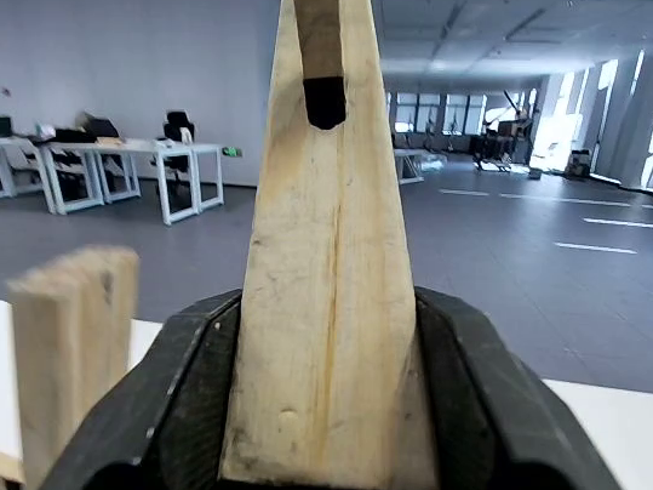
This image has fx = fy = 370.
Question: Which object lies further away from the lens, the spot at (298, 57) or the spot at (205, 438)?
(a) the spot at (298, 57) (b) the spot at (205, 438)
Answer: (a)

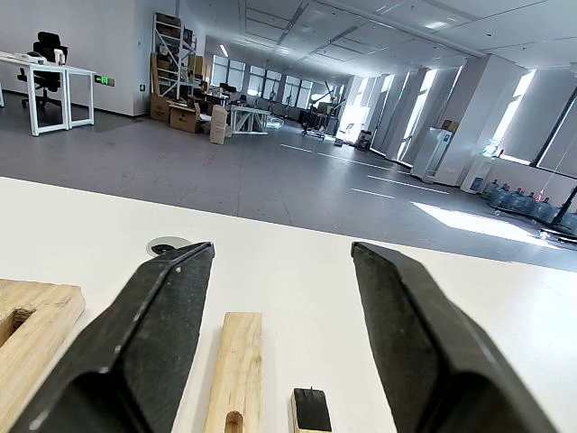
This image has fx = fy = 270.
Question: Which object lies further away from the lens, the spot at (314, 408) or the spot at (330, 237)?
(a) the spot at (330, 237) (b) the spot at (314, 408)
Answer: (a)

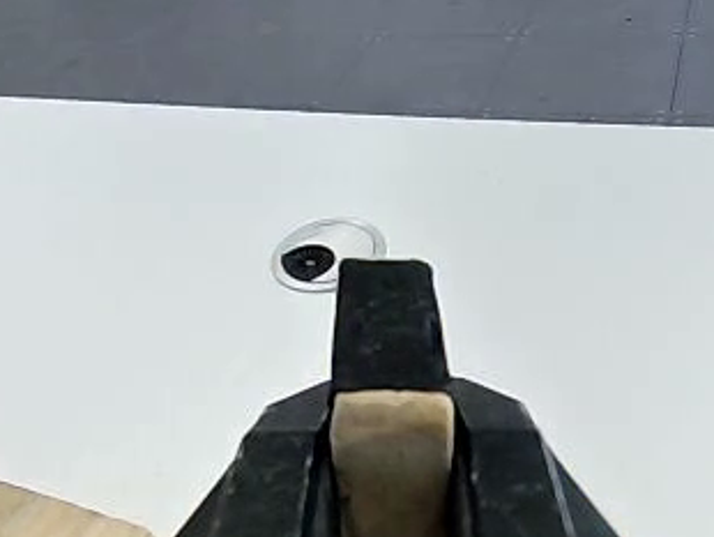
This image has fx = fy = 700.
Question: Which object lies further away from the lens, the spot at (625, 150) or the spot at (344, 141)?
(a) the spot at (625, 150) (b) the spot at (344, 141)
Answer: (b)

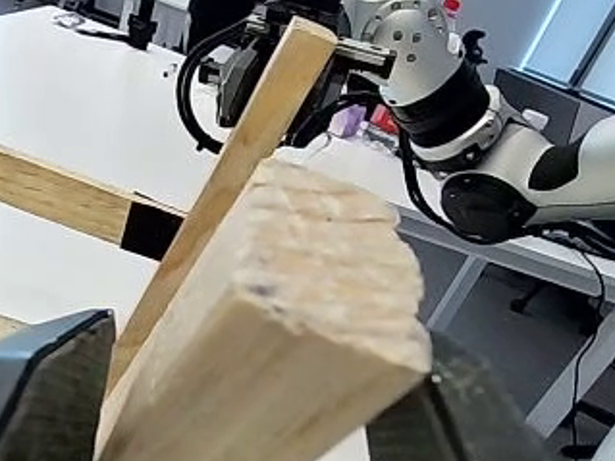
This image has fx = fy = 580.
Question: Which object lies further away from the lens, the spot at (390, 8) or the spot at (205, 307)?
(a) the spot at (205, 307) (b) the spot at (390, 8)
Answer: (b)

